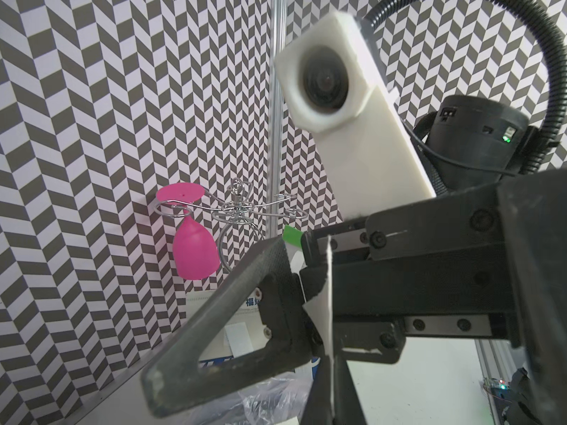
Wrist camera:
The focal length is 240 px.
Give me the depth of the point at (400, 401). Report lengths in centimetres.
Around 43.7 centimetres

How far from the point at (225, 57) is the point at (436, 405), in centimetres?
Around 83.5 centimetres

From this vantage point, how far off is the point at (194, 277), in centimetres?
Around 50.7 centimetres

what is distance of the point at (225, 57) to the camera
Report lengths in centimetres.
Around 57.3 centimetres

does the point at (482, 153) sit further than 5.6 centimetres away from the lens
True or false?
True

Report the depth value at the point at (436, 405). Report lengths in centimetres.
Around 42.8 centimetres

